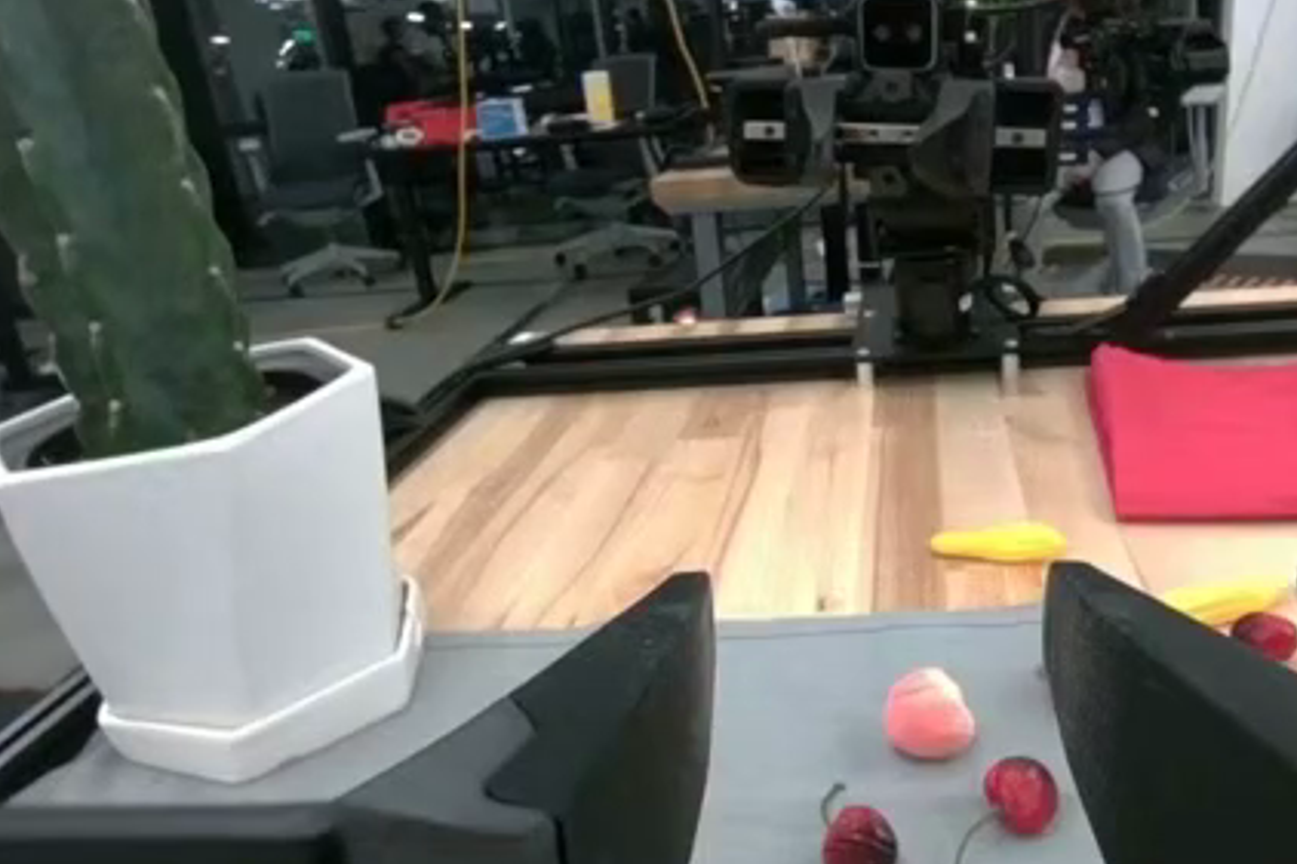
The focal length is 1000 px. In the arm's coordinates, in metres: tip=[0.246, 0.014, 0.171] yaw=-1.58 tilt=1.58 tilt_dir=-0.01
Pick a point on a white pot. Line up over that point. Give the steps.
White pot: at (235, 610)
Spot straight below the gripper: below the picture
Offset right in the picture ~ -0.218 m
Offset up in the picture ~ 0.220 m
Picture right, in the arm's axes = (cos(yaw), sin(yaw)) = (cos(-1.58), sin(-1.58)) = (-0.009, -1.000)
Picture up, in the arm's axes = (-sin(yaw), cos(yaw)) = (1.000, -0.009)
Move = offset right * picture right + offset up * picture up = -0.218 * (-0.009, -1.000) + 0.220 * (1.000, -0.009) = (0.222, 0.216) m
Goal = tip + move = (0.246, 0.014) + (0.222, 0.216) = (0.468, 0.230) m
Distance to move = sqrt(0.222**2 + 0.216**2) = 0.310 m
Lined up before the move (within 0.02 m)? 0.310 >= 0.02, so no
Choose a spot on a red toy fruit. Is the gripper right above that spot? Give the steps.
Red toy fruit: at (855, 853)
Spot straight below the gripper: below the picture
Offset right in the picture ~ 0.000 m
Offset up in the picture ~ 0.150 m
Picture right, in the arm's axes = (cos(yaw), sin(yaw)) = (cos(-1.58), sin(-1.58)) = (-0.009, -1.000)
Picture up, in the arm's axes = (-sin(yaw), cos(yaw)) = (1.000, -0.009)
Move = offset right * picture right + offset up * picture up = 0.000 * (-0.009, -1.000) + 0.150 * (1.000, -0.009) = (0.150, -0.001) m
Goal = tip + move = (0.246, 0.014) + (0.150, -0.001) = (0.396, 0.013) m
Distance to move = sqrt(0.150**2 + (-0.001)**2) = 0.150 m
Lined up (within 0.02 m)? 0.150 >= 0.02, so no
